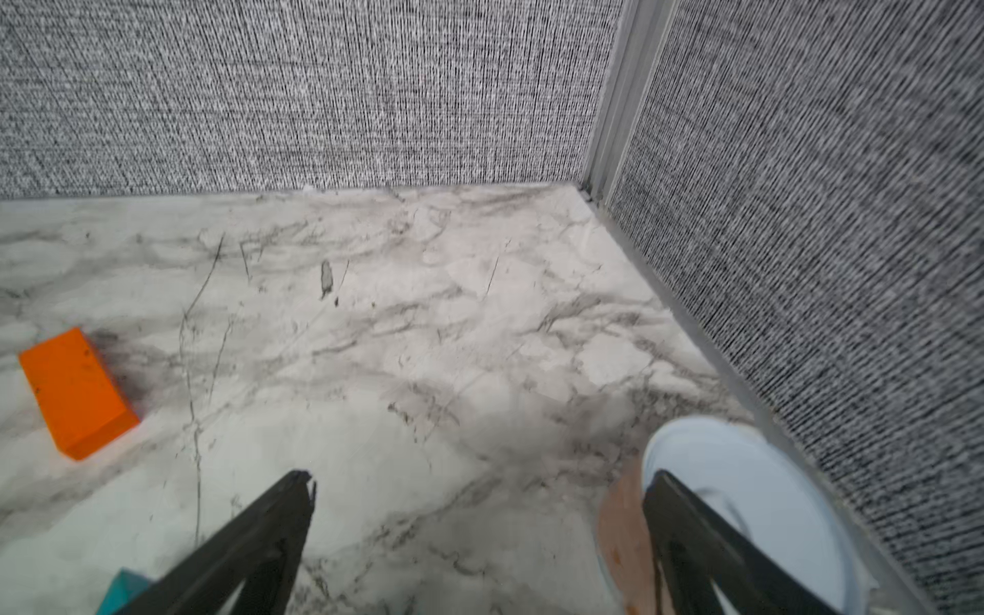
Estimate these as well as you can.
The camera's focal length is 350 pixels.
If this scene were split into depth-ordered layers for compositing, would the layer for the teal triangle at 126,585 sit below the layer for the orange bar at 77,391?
no
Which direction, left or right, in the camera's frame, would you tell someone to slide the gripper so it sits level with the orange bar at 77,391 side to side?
left
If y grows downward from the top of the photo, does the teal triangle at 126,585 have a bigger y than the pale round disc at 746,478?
yes
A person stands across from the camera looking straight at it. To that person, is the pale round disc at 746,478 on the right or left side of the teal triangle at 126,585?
left
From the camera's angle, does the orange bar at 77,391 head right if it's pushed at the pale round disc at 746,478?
yes
